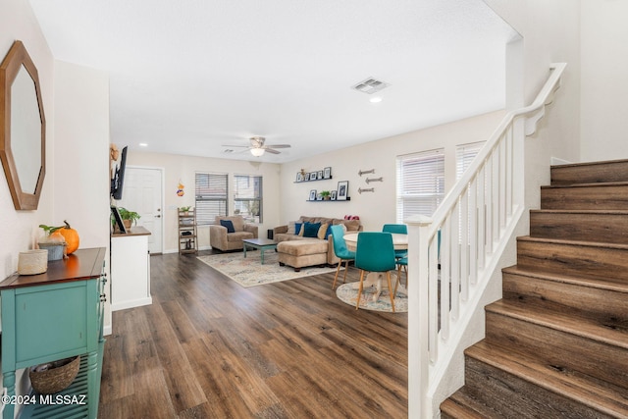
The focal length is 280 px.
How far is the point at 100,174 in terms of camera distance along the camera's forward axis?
8.79 feet

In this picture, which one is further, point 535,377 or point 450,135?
point 450,135

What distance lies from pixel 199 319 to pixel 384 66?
10.4 ft

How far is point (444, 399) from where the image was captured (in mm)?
1406

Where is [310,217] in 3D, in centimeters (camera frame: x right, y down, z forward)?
(-9, 21, 749)

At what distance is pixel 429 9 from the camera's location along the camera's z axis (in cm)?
192

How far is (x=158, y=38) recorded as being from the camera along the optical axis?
2219 mm

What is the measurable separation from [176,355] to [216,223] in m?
5.62

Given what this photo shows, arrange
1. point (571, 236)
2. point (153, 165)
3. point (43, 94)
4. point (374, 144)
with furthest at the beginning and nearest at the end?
point (153, 165)
point (374, 144)
point (43, 94)
point (571, 236)

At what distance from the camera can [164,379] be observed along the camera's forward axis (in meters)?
1.99

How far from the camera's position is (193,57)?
8.23ft

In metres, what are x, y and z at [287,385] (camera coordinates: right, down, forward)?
(-0.17, 1.18, 1.90)

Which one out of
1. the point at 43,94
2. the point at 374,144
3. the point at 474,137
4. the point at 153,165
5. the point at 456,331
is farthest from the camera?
the point at 153,165

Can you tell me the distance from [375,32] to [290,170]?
6.44m

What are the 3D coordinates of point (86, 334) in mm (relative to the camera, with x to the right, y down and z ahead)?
(-1150, 631, 1433)

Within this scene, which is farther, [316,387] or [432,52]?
[432,52]

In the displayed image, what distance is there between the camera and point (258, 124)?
15.0 feet

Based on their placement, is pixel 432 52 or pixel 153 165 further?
pixel 153 165

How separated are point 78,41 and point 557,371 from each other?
3.74 metres

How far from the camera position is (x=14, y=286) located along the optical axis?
49.9 inches

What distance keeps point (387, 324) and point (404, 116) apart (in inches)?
117

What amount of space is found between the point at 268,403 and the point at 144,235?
2.59 metres

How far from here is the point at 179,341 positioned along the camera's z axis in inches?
99.7
